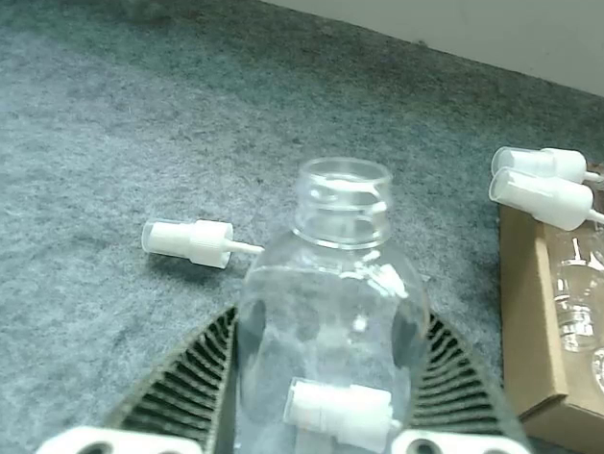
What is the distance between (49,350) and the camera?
189 mm

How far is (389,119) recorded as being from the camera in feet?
1.09

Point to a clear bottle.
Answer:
[332, 283]

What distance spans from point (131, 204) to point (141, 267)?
0.145 ft

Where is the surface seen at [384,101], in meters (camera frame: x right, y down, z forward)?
(0.066, -0.101, 0.347)

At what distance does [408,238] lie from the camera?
0.26 metres

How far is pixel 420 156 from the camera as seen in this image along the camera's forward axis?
1.011ft

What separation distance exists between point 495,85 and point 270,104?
0.21m

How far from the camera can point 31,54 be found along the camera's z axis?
1.068ft

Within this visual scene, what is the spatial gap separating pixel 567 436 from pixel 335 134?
222mm

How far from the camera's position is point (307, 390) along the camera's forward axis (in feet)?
0.32

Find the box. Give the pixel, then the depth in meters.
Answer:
[524, 312], 0.202 meters

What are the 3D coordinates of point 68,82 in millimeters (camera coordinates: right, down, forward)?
(-164, -102, 310)

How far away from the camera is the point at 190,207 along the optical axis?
9.84 inches

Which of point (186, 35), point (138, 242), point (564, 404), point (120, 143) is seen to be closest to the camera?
point (564, 404)

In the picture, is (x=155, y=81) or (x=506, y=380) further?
(x=155, y=81)

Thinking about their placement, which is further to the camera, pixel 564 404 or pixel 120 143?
pixel 120 143

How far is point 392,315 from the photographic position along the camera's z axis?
98 mm

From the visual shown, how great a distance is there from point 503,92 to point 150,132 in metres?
0.30
